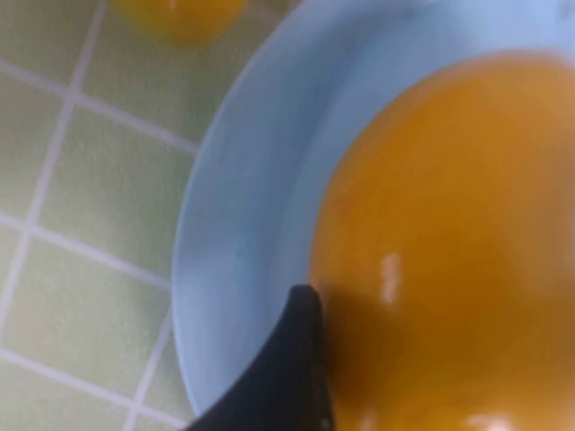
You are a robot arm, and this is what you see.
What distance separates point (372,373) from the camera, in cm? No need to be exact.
approximately 11 centimetres

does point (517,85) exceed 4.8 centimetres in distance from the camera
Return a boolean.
true

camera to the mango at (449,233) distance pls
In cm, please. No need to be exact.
approximately 11 centimetres

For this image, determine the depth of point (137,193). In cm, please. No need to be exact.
approximately 16 centimetres

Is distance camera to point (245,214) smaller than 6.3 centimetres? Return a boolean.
false

